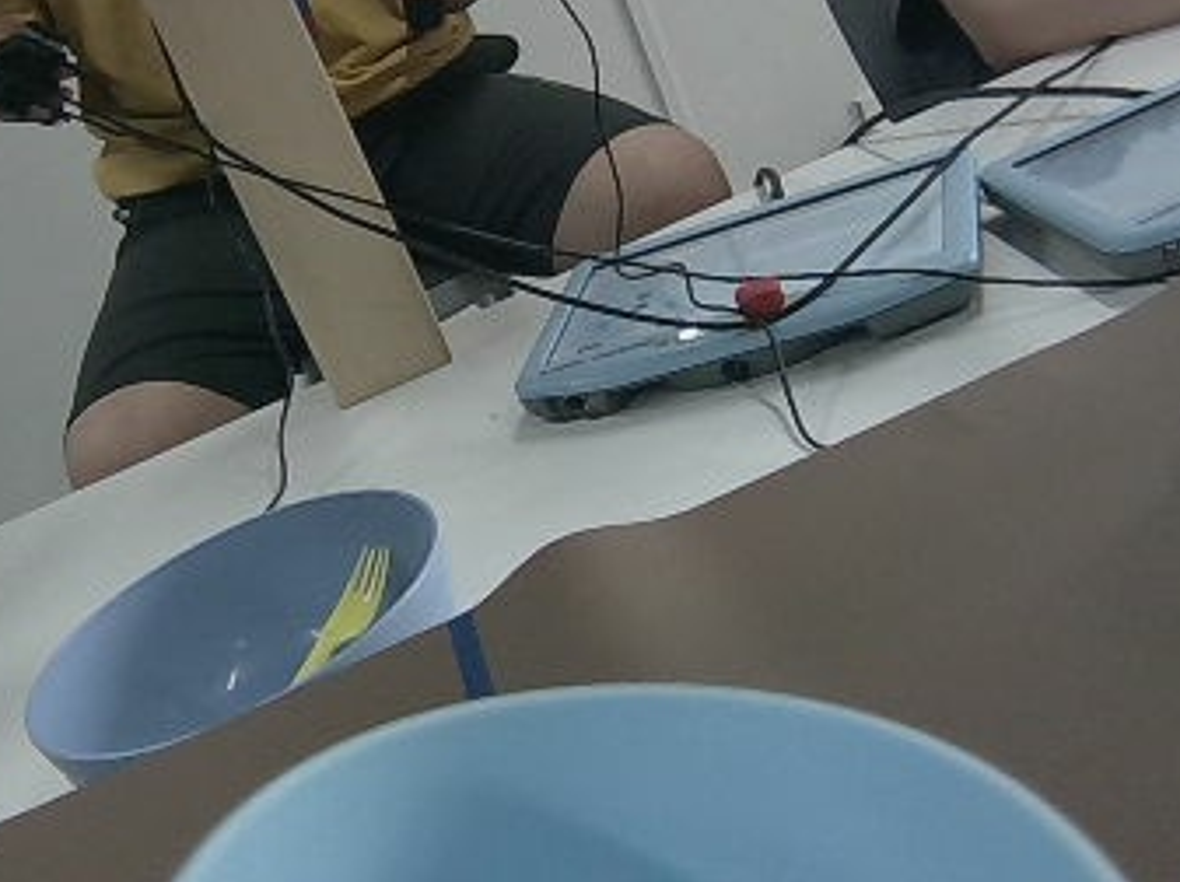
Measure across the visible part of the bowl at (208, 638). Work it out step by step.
Physical size ≈ 19.3 cm
Edges: (24, 717), (435, 529)
Apparent size = √((435 − 24)² + (717 − 529)²) = 452 px
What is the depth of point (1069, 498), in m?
0.525
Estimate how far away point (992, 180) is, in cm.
102.1
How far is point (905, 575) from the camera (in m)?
0.521
